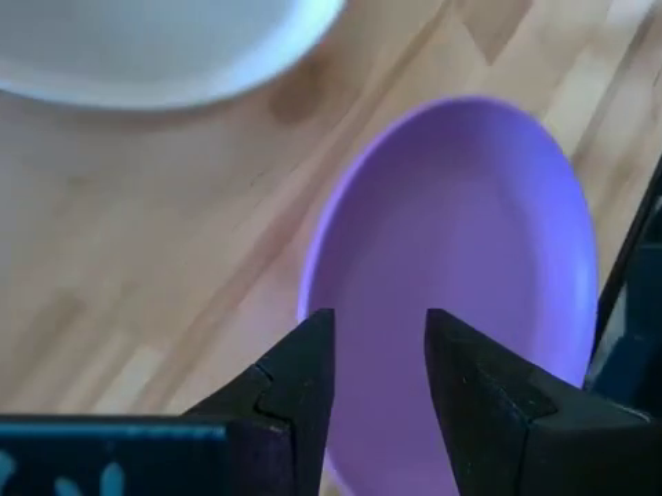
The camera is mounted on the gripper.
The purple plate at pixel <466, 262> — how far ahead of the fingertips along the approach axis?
Roughly 4.7 in ahead of the tips.
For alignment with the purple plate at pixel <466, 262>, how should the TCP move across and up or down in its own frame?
Move the gripper 2.1 in right and 1.1 in down.
